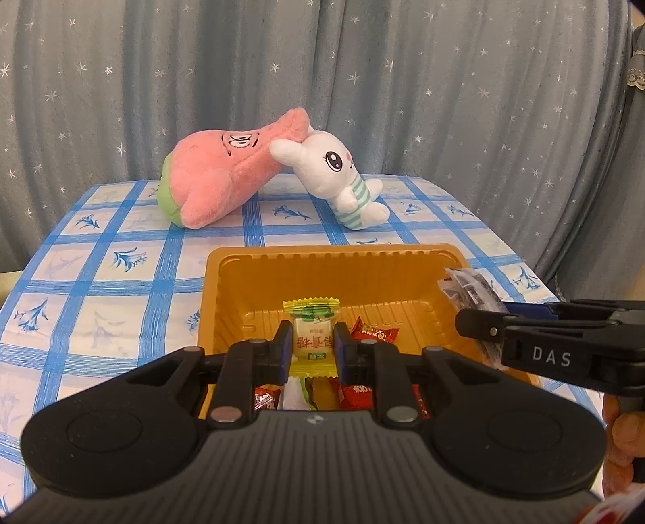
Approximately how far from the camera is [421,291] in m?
0.338

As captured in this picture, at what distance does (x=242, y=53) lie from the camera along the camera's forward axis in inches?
20.74

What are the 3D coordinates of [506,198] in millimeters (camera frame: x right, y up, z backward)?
(699, 206, -924)

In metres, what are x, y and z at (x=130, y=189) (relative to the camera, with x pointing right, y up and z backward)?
(-0.365, 0.131, -0.509)

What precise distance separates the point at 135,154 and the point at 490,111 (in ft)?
2.886

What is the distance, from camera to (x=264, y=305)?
30.5 cm

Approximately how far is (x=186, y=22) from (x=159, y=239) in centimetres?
42.8

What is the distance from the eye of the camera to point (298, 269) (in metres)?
0.294

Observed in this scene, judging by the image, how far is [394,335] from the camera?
28.5cm

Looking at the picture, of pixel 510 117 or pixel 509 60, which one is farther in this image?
pixel 510 117

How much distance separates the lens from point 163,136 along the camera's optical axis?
1.774ft

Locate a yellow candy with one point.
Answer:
(311, 331)

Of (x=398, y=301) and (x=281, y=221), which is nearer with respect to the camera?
(x=398, y=301)

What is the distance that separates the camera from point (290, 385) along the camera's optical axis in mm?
222

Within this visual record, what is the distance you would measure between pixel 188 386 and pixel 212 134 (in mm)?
395

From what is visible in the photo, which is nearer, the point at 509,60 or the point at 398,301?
the point at 398,301

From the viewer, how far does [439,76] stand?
0.598m

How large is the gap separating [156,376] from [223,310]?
0.560 feet
